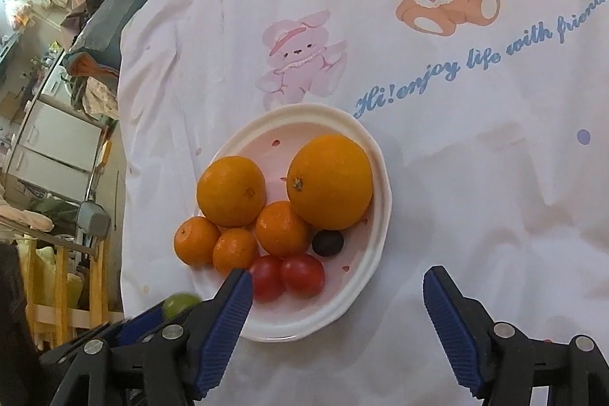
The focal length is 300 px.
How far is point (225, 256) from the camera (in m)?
0.223
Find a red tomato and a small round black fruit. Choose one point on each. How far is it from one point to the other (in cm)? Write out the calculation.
Red tomato: at (302, 271), depth ≈ 20.3 cm
Small round black fruit: at (326, 243), depth ≈ 21.3 cm
Difference in the image plane ≈ 2.5 cm
Depth difference = 21.3 - 20.3 = 1.0 cm
Distance = sqrt(difference in the image plane^2 + depth difference^2) = sqrt(2.5^2 + 1.0^2) = 2.7 cm
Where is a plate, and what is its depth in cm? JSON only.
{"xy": [272, 137], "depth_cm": 27.5}
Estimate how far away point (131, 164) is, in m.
0.351
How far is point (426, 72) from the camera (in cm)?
21.8
